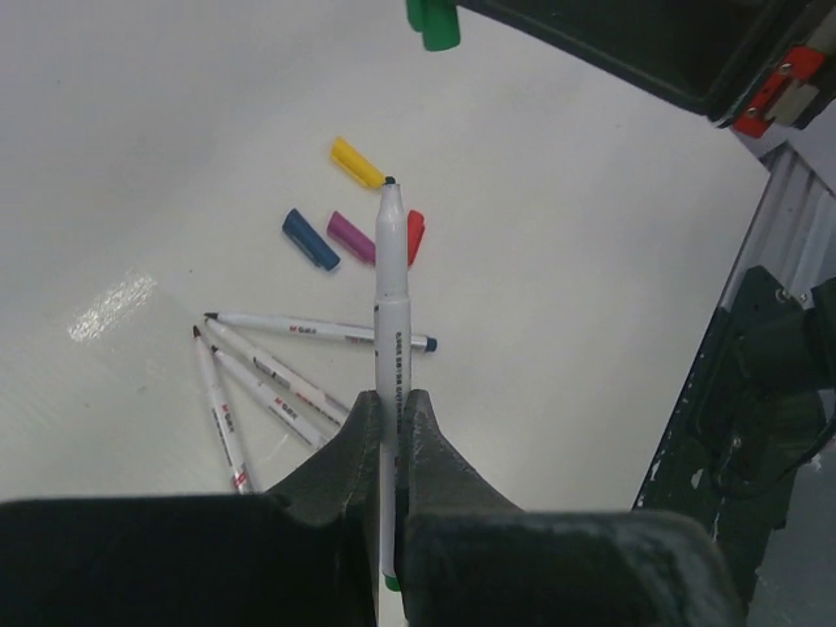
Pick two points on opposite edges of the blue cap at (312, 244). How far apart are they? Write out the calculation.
Physical size ≈ 4.0 cm
Opposite edges: (287, 217), (333, 268)
Size in pixels = sqrt((333 - 287)^2 + (268 - 217)^2) = 69 px
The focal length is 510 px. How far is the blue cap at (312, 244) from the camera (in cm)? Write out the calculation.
Depth = focal length * physical size / size in pixels = 510 * 4.0 / 69 = 29.6 cm
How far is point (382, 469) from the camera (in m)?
0.117
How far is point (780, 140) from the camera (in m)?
0.563
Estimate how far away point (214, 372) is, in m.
0.263
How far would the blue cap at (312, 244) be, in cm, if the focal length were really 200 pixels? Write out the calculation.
Depth = focal length * physical size / size in pixels = 200 * 4.0 / 69 = 11.6 cm
